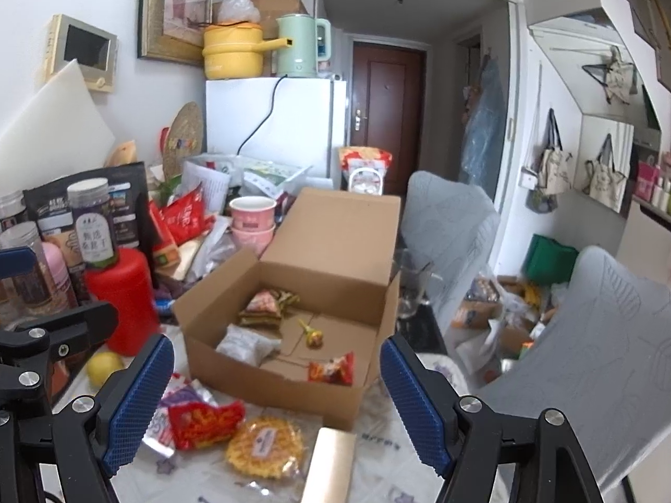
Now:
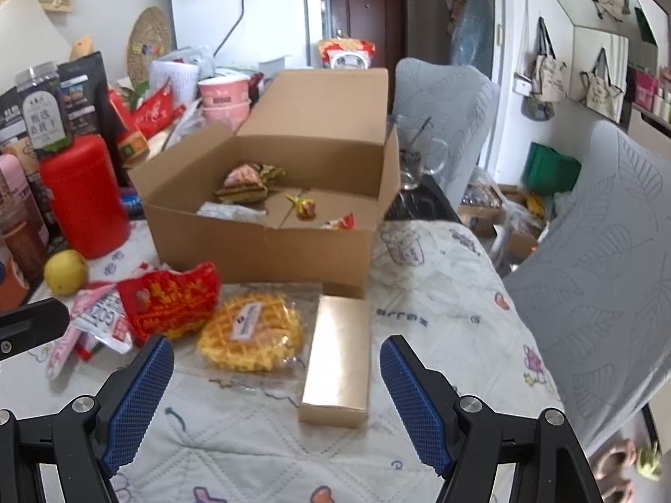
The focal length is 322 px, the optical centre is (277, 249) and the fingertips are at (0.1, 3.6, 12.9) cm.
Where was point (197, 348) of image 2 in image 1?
[225, 457]
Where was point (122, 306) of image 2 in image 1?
[168, 420]
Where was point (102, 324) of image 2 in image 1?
[150, 431]
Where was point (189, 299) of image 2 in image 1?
[221, 421]
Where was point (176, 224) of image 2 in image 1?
[211, 357]
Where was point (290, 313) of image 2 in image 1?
[296, 436]
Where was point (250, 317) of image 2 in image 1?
[267, 440]
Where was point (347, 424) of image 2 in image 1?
out of view
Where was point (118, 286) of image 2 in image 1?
[168, 408]
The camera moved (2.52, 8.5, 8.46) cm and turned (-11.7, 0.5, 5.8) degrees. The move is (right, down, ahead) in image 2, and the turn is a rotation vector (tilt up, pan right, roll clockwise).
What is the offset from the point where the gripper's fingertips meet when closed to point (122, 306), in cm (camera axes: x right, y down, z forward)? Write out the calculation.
Match in image 1: (168, 420)
Lens distortion: large, but it mostly cancels out here
Corrected for the turn = (168, 420) rotated by (11.7, -0.5, -5.8) degrees = (187, 353)
Parallax in x = 187 - 122 = 65 px
Pixels from centre = 187 - 277 = -90 px
Depth = (focal length × move right - pixels from centre × move ahead) / parallax = (322 × 2.52 - (-90) × 8.46) / 65 = (811.44 - (-761.4)) / 65 = 1572.84 / 65 = 24.2 cm
Right of the camera ≈ -12.9 cm
Down from the camera ≈ 4.7 cm
Offset = (right, down, depth) - fingertips = (-12.9, 4.7, 24.2) - (0.1, 3.6, 12.9) = (-13.0, 1.1, 11.3) cm
Between the fingers? no
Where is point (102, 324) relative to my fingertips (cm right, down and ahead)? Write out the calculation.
Match in image 1: (150, 431)
Lens distortion: large, but it mostly cancels out here
Corrected for the turn = (150, 431) rotated by (11.7, -0.5, -5.8) degrees = (173, 363)
Parallax in x = 173 - 102 = 71 px
Pixels from centre = 173 - 277 = -104 px
Depth = (focal length × move right - pixels from centre × move ahead) / parallax = (322 × 2.52 - (-104) × 8.46) / 71 = (811.44 - (-879.84)) / 71 = 1691.28 / 71 = 23.8 cm
Right of the camera ≈ -14.8 cm
Down from the camera ≈ 6.3 cm
Offset = (right, down, depth) - fingertips = (-14.8, 6.3, 23.8) - (0.1, 3.6, 12.9) = (-14.9, 2.7, 10.9) cm
Between the fingers? no
